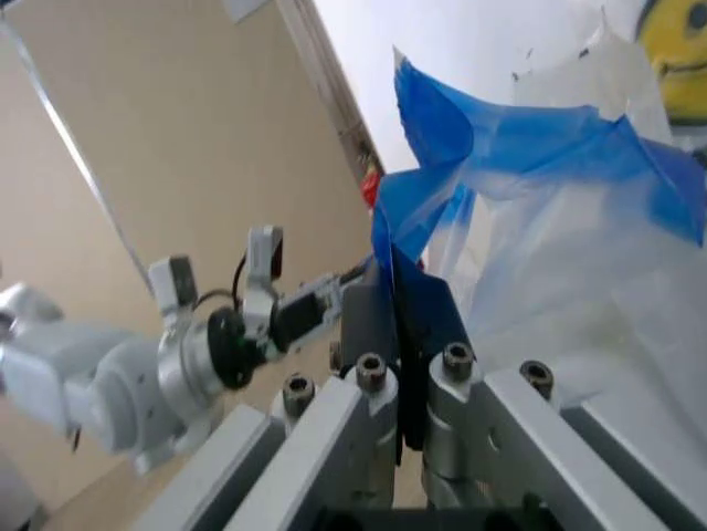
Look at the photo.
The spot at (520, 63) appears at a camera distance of 557 mm.
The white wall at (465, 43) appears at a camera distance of 625 mm.
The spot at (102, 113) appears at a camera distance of 1835 mm.
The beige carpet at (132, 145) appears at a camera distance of 1868 mm.
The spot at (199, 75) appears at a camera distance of 1897 mm.
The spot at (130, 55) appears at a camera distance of 1836 mm.
